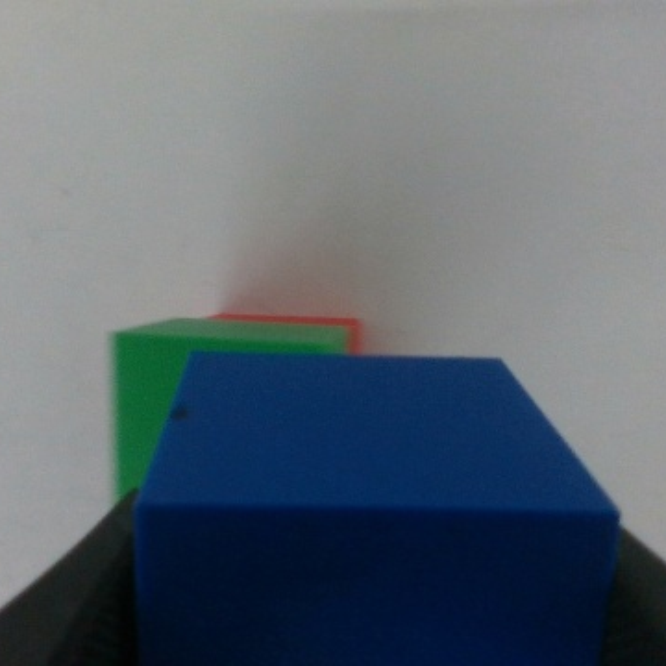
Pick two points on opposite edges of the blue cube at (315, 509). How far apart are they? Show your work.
Actual size ≈ 5.4 cm
Edge pixels: (135, 509), (616, 509)
Apparent size = 616 − 135 = 481 px
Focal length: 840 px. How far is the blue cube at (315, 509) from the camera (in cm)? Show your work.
Depth = focal length × actual size / apparent size = 840 × 5.4 / 481 = 9.4 cm
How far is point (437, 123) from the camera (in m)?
0.27
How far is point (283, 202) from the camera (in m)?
0.28
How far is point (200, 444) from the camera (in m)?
0.11
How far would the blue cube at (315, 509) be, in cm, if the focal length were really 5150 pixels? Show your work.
Depth = focal length × actual size / apparent size = 5150 × 5.4 / 481 = 57.8 cm
